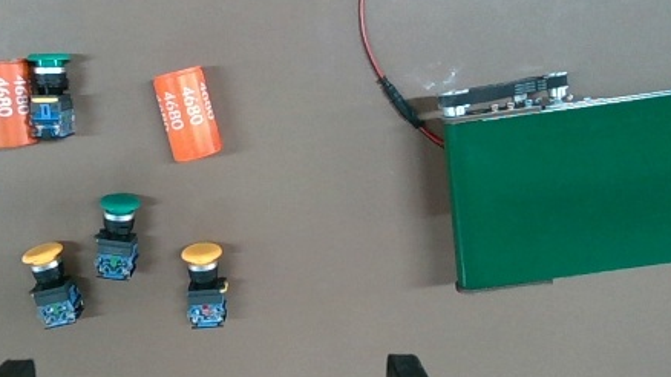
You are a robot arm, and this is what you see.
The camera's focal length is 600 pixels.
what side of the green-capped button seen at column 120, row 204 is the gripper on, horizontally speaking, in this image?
right
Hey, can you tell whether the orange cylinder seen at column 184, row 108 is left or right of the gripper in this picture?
left
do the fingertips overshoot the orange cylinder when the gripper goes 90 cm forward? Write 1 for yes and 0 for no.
1
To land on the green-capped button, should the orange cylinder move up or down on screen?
down
